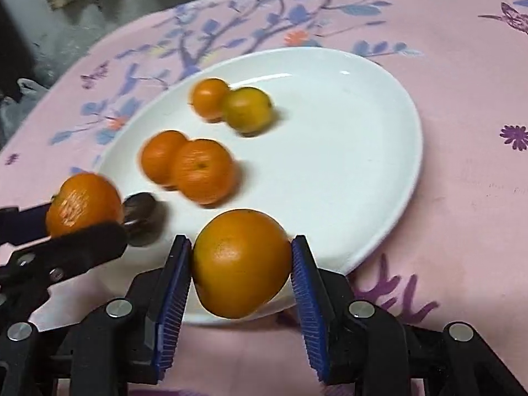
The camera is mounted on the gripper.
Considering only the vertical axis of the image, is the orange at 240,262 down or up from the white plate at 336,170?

Down

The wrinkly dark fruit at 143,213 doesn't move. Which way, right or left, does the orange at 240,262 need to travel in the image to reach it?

Left

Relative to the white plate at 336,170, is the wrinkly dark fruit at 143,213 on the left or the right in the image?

Left

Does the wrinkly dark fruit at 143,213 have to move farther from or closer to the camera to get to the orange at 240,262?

Closer

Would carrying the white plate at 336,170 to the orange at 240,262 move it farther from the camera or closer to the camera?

Closer

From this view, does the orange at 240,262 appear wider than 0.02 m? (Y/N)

Y

